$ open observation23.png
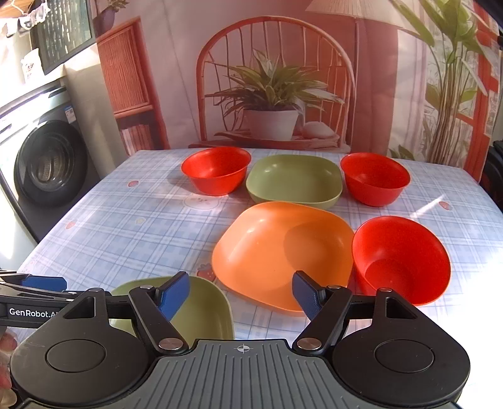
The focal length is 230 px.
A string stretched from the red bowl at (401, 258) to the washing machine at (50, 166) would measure 164 centimetres.
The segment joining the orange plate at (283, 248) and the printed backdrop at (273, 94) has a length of 43 centimetres.
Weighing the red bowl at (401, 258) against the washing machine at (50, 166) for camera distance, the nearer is the red bowl.
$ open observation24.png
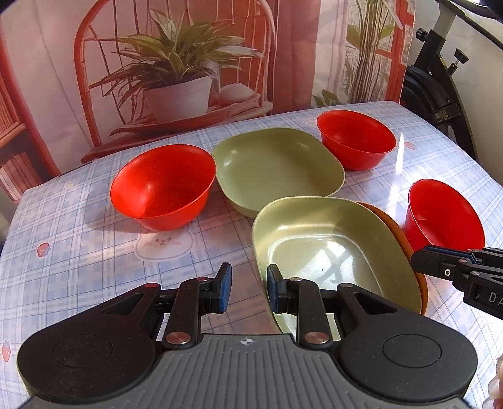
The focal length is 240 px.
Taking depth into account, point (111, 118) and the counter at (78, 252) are 31 centimetres apart.
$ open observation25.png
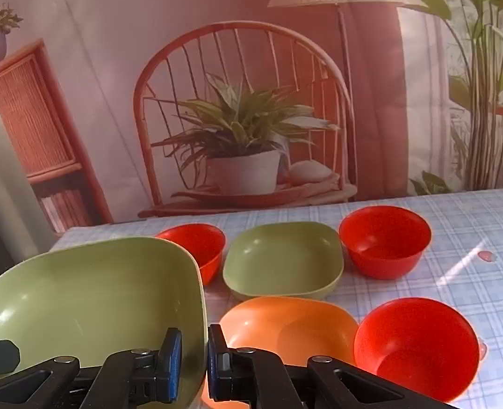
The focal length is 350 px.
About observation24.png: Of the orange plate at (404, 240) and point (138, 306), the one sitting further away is the orange plate at (404, 240).
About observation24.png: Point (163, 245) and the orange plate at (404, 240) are 23 centimetres apart.
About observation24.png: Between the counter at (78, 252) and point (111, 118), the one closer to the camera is the counter at (78, 252).
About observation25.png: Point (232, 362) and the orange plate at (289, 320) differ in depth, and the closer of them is point (232, 362).
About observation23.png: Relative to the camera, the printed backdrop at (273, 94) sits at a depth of 53 centimetres.
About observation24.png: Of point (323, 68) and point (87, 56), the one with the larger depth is point (323, 68).
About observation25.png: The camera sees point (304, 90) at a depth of 61 centimetres.
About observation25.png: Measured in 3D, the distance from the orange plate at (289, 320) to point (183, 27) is 51 centimetres.
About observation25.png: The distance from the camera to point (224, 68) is 59 centimetres.
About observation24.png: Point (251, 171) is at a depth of 30 centimetres.
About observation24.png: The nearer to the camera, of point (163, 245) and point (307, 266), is point (307, 266).
